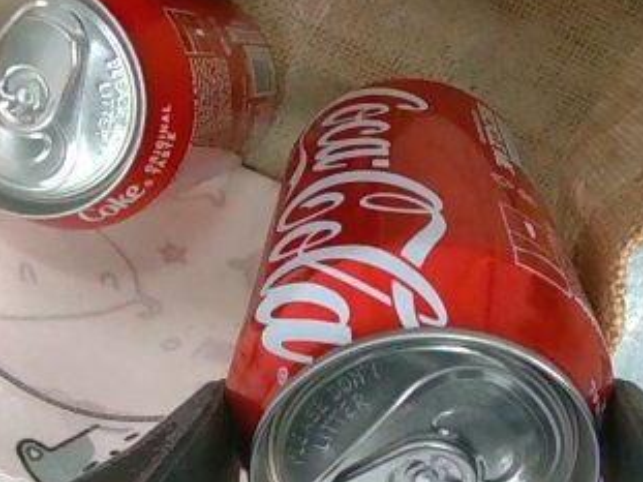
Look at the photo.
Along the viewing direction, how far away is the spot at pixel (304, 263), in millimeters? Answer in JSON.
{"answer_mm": 127}
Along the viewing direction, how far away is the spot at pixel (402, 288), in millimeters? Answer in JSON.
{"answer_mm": 116}
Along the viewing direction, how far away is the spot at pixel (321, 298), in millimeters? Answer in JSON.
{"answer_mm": 120}
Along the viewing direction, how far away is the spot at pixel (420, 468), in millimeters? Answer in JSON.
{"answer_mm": 120}
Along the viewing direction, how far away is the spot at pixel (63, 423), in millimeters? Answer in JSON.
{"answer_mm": 199}
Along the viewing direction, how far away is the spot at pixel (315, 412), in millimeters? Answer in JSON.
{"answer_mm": 119}
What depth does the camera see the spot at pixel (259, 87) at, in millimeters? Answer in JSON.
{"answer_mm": 257}
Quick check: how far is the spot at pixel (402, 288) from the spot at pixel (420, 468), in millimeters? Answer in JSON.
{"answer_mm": 28}
